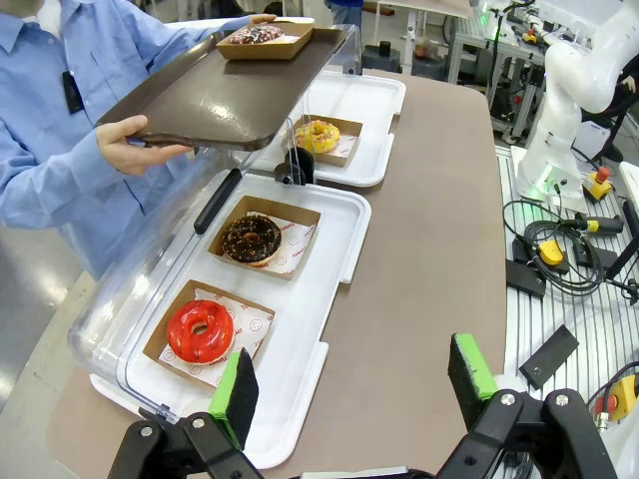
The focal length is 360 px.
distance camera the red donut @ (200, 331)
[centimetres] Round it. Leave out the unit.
45
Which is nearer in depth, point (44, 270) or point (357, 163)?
point (357, 163)
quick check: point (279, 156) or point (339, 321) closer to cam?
point (339, 321)
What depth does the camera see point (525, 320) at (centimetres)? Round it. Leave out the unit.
65
